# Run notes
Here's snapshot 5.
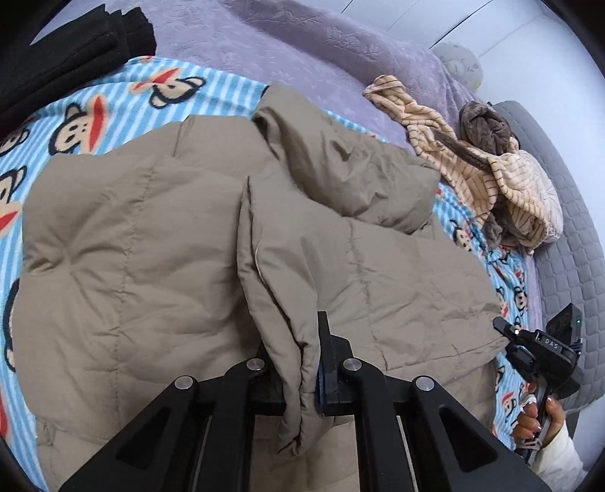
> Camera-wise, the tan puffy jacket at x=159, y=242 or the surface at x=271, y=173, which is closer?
The tan puffy jacket at x=159, y=242
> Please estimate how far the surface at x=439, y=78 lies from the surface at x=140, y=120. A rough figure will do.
Approximately 79 cm
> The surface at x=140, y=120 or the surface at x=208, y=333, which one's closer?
The surface at x=208, y=333
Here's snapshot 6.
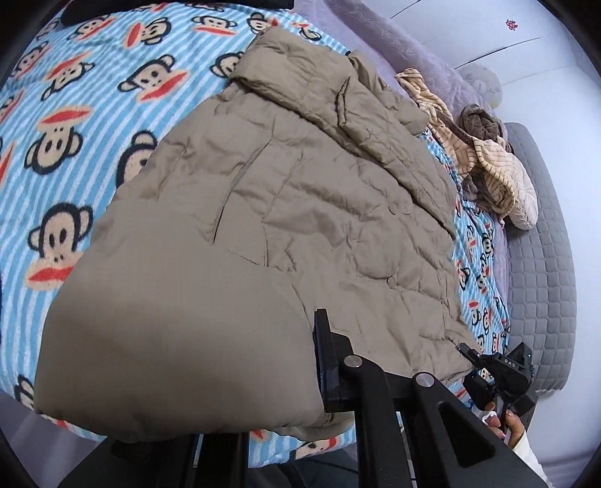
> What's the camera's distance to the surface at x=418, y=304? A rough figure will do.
Approximately 32 cm
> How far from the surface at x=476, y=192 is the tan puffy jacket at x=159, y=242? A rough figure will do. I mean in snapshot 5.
Approximately 69 cm
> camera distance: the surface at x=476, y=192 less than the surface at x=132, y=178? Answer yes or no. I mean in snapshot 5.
No
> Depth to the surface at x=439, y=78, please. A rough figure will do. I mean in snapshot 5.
Approximately 47 cm
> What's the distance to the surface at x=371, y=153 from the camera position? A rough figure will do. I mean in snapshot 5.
Approximately 24 cm
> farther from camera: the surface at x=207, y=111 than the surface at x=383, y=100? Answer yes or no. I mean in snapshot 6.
No
